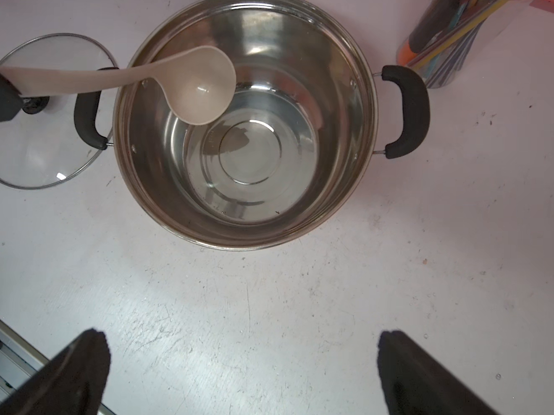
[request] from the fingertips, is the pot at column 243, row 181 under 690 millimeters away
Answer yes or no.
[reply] yes
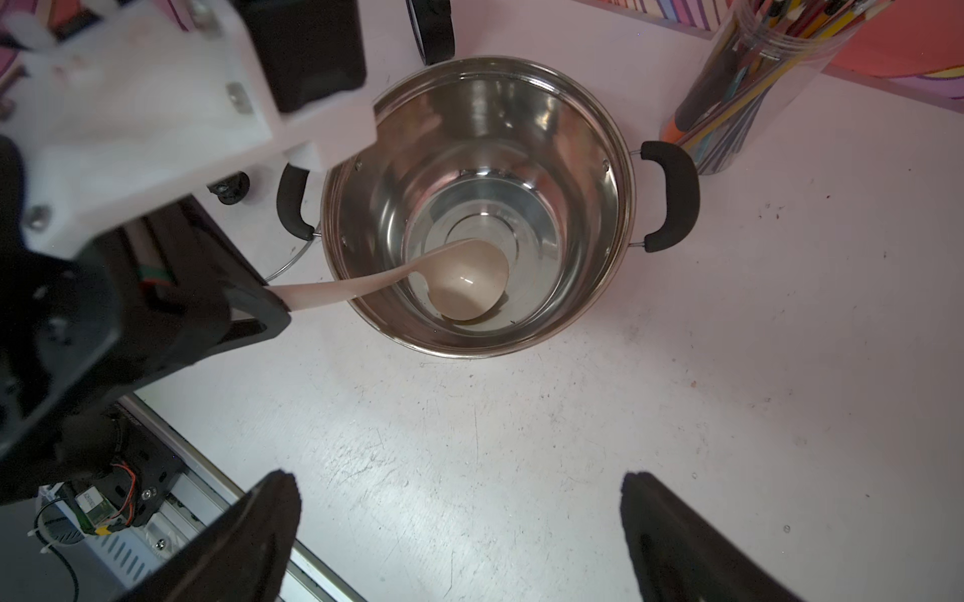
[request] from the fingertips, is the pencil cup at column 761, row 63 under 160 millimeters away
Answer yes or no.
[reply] no
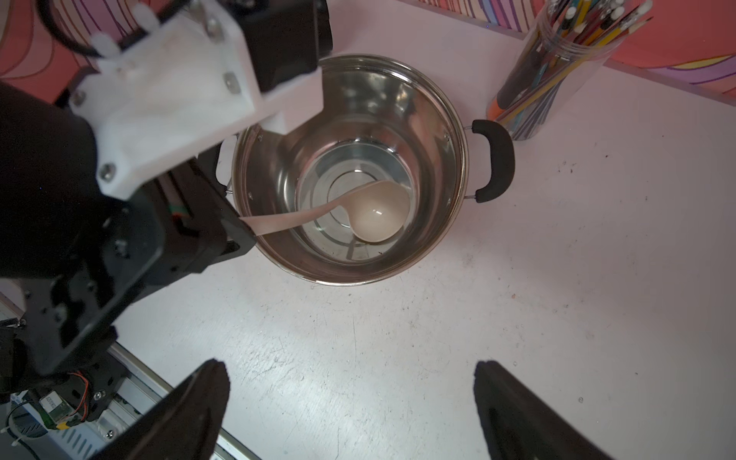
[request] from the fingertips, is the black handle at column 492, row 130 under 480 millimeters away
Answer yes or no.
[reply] yes
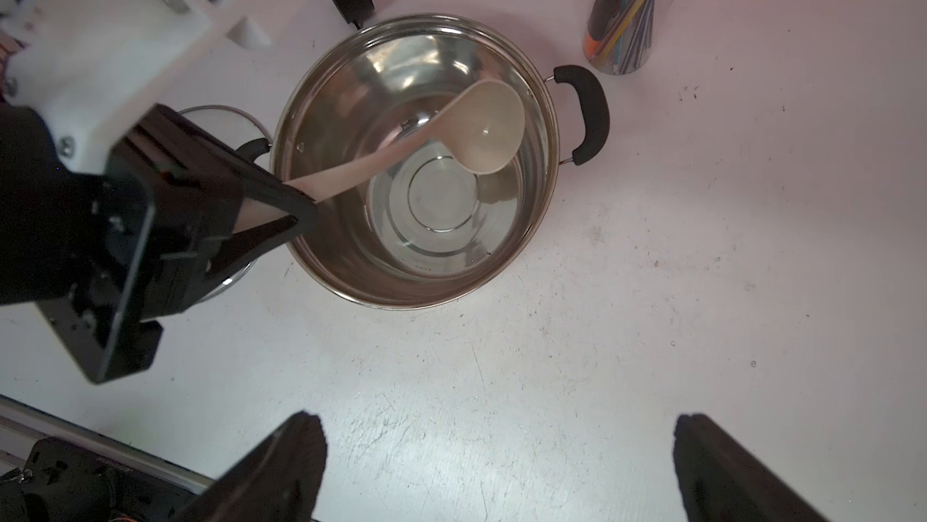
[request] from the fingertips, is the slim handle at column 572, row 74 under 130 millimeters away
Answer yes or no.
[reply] no
